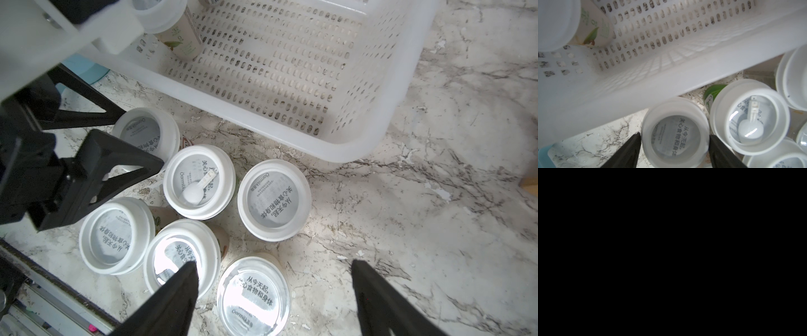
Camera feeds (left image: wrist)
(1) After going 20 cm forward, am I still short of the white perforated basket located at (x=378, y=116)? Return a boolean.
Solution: False
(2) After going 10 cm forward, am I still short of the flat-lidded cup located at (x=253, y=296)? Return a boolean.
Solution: False
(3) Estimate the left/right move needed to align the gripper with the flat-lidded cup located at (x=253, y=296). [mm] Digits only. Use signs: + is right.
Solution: -17
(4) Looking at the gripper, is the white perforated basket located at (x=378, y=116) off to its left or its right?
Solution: right
